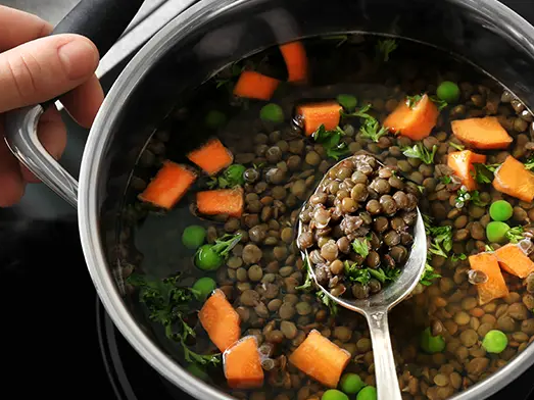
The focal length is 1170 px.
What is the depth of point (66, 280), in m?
0.441
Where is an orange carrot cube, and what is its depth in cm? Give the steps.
Pixel: (482, 133)
Edge pixels: (450, 126), (513, 140)
Size in the image = √((513 − 450)² + (140 − 126)²) = 65 px
Actual size ≈ 2.3 cm
Distance = focal length × actual size ÷ size in the image = 1170 × 2.3 ÷ 65 = 41.4 cm
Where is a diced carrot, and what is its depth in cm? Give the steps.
Pixel: (321, 359)
Edge pixels: (298, 346), (342, 371)
Size in the image = √((342 − 298)² + (371 − 346)²) = 51 px
Actual size ≈ 1.7 cm
Distance = focal length × actual size ÷ size in the image = 1170 × 1.7 ÷ 51 = 39.0 cm
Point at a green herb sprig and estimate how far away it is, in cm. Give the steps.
Pixel: (172, 311)
Edge pixels: (138, 273), (213, 365)
Size in the image = √((213 − 138)² + (365 − 273)²) = 119 px
Actual size ≈ 4.1 cm
Distance = focal length × actual size ÷ size in the image = 1170 × 4.1 ÷ 119 = 40.3 cm
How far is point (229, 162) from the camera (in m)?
0.426
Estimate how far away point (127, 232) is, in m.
0.418
